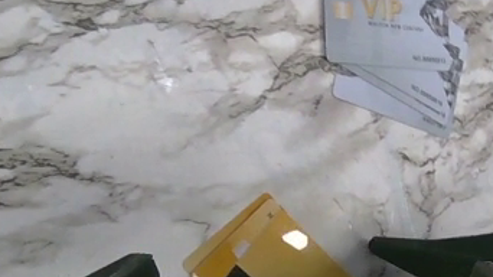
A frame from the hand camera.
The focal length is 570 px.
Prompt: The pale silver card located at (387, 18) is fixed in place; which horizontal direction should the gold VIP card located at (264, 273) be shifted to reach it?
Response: right

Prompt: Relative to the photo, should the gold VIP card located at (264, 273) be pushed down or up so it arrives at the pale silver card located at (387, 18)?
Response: up

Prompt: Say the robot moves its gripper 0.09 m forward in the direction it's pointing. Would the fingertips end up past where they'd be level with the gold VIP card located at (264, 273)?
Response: yes

